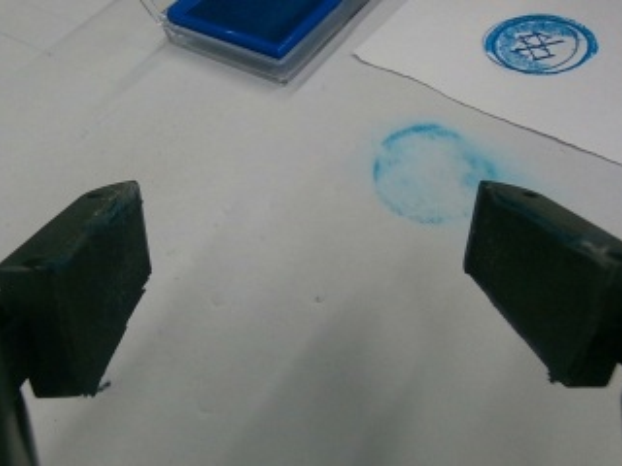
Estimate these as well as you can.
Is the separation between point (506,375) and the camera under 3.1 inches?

no

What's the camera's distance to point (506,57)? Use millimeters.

around 196 millimeters

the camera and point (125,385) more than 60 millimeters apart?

yes

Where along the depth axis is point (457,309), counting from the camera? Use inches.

around 5.5 inches

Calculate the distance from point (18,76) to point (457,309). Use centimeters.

around 27.4 centimeters

